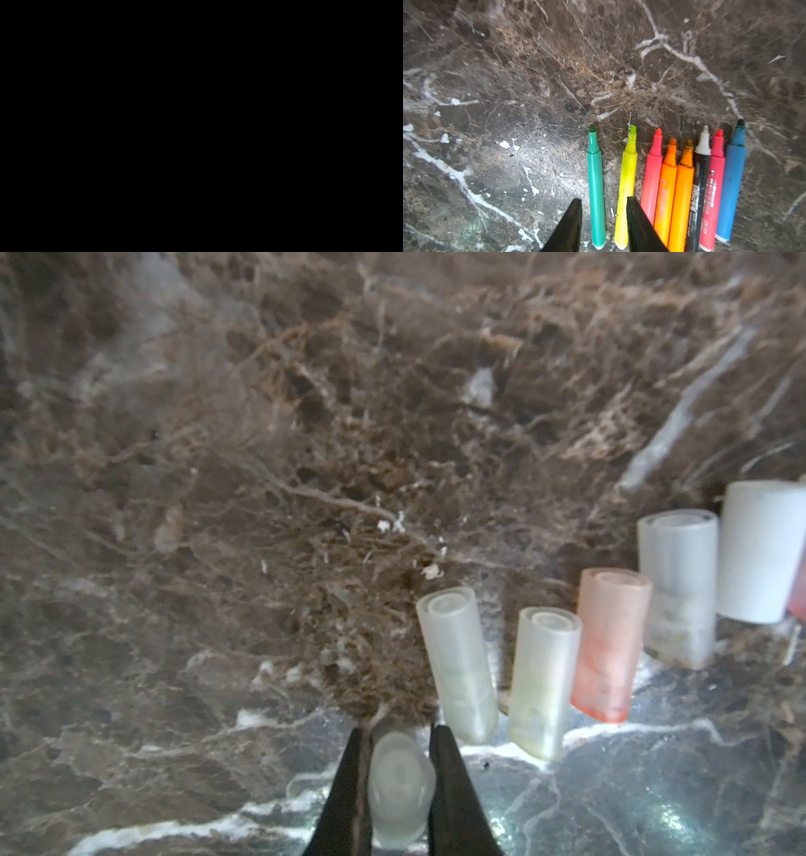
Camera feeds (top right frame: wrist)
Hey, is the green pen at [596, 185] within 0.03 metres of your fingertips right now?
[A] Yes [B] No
B
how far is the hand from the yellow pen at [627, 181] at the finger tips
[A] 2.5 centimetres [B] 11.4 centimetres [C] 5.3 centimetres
C
